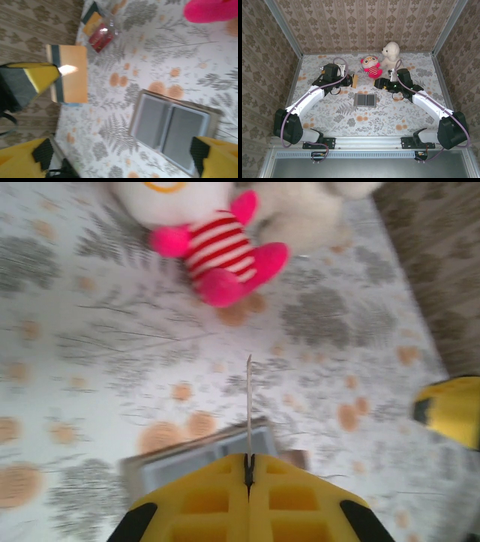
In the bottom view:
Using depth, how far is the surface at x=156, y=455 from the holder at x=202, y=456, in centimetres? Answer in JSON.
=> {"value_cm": 4.1}
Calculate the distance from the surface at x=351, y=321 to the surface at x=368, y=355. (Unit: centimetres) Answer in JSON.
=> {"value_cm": 6.1}
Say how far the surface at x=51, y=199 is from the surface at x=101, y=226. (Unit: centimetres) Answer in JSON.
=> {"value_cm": 4.5}
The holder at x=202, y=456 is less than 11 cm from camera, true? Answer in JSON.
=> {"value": false}
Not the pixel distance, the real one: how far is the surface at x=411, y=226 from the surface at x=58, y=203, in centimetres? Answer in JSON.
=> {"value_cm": 70.2}
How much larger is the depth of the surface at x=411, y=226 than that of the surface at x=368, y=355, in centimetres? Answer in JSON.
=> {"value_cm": 18.9}
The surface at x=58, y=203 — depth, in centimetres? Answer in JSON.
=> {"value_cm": 27.1}
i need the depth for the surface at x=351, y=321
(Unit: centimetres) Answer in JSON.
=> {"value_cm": 47.6}
